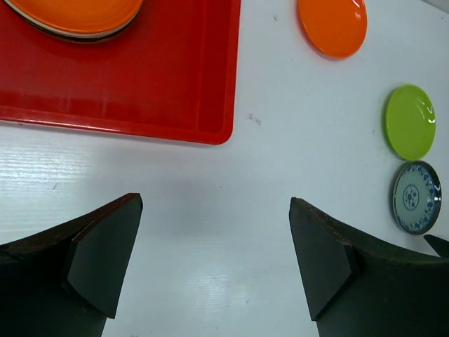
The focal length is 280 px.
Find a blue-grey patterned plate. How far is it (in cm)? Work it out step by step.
Position in the image: (417, 191)
Edge pixels: (416, 161), (416, 234)
Apparent size = 234 - 161 = 73 px
True size ≈ 14.9 cm
Depth = focal length * true size / apparent size = 280 * 14.9 / 73 = 57.2 cm
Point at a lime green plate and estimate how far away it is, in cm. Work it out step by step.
Position in the image: (410, 124)
Edge pixels: (410, 85), (410, 160)
Apparent size = 160 - 85 = 75 px
True size ≈ 15.1 cm
Depth = focal length * true size / apparent size = 280 * 15.1 / 75 = 56.4 cm
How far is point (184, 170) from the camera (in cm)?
37.3
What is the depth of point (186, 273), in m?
0.375
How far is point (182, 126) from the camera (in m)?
0.368
